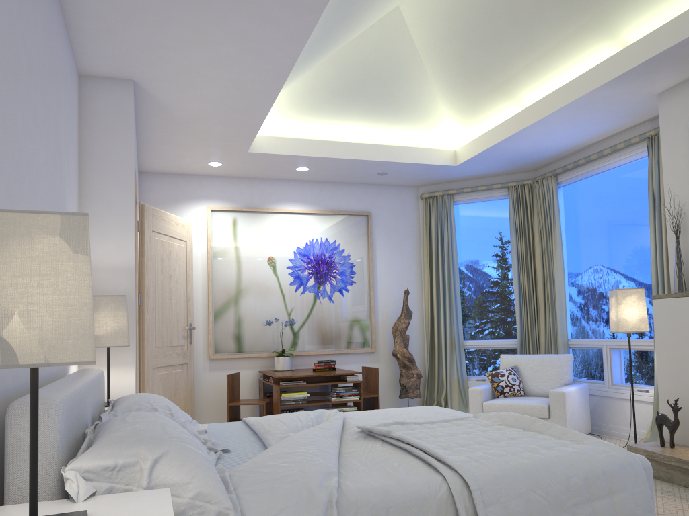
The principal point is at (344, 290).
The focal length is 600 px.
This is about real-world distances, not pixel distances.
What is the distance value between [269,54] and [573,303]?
3.69m

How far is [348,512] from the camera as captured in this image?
5.40ft

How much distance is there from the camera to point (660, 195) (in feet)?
14.6

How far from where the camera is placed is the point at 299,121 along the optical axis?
17.1 feet

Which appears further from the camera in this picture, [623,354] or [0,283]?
[623,354]

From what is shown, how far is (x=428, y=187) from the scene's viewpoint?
6.43 m

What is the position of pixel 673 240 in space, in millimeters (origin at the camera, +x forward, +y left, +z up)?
(3944, -2176, 330)

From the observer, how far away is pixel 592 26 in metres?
3.81

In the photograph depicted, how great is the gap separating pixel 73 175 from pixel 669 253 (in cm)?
371

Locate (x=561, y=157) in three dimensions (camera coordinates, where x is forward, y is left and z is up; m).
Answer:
(5.51, -2.01, 1.23)

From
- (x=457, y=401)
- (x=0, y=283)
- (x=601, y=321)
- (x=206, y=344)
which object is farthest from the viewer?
(x=457, y=401)

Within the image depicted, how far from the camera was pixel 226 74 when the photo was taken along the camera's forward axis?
354cm

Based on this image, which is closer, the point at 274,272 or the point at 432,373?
the point at 274,272

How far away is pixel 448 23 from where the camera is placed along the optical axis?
14.5 feet

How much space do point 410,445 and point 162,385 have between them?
10.9ft

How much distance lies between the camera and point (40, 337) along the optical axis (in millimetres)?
1021

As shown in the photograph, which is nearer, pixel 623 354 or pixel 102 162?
pixel 102 162

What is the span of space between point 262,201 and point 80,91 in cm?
256

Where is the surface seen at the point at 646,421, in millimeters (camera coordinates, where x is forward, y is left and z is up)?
(4653, -2356, -1029)

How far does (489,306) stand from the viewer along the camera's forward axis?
20.2 ft

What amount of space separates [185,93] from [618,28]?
2.75 m

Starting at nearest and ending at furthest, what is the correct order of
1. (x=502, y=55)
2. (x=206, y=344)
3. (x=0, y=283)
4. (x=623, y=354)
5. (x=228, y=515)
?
1. (x=0, y=283)
2. (x=228, y=515)
3. (x=502, y=55)
4. (x=623, y=354)
5. (x=206, y=344)

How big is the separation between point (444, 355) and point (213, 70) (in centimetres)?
376
